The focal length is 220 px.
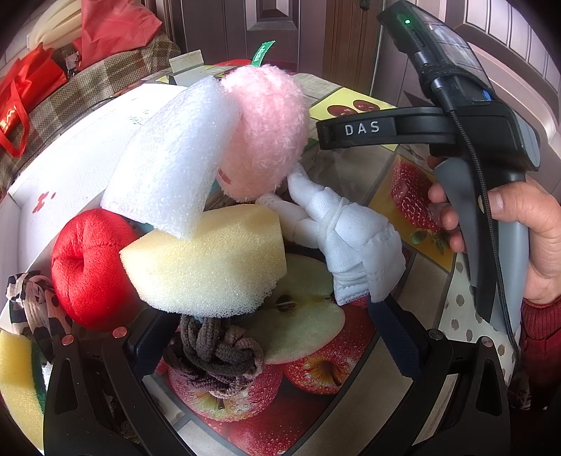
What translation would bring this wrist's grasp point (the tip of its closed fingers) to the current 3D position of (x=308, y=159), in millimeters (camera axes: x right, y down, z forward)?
(26, -94, 44)

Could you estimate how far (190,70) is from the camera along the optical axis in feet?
0.816

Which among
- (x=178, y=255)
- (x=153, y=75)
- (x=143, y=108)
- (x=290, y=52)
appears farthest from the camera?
(x=290, y=52)

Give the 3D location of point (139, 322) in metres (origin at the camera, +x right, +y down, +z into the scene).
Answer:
(-0.056, 0.038, 0.069)

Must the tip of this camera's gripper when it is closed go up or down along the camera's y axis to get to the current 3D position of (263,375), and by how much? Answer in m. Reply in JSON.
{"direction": "down", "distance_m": 0.033}

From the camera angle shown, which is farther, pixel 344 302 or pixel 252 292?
pixel 344 302

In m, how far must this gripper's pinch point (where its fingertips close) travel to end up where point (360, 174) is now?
0.110

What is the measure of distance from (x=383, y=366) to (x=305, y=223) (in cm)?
8.5

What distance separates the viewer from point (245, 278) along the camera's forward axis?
0.219 ft

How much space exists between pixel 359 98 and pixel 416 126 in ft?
0.752

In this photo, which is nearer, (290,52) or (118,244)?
(118,244)

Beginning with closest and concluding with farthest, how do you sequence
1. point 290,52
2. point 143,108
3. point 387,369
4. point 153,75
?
point 387,369 → point 143,108 → point 153,75 → point 290,52

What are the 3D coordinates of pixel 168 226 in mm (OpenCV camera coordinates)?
(-35, -1, 63)

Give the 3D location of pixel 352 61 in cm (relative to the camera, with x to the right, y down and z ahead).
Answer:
(15.3, -34.1, 32.1)

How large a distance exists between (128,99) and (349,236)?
38.2 cm

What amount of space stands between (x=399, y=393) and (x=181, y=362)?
11.0cm

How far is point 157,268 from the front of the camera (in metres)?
0.061

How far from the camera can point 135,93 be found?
244mm

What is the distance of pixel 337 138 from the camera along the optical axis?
0.404 ft

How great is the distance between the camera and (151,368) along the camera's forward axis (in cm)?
6.1

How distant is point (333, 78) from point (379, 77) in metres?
0.142

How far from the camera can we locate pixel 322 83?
0.277 metres

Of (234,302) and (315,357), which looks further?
(315,357)

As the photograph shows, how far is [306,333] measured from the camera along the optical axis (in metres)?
0.097

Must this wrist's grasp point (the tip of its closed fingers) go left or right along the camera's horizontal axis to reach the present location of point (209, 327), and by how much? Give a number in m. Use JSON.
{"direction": "left", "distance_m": 0.028}

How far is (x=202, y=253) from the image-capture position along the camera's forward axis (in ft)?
0.205

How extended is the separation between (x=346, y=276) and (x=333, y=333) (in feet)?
0.103
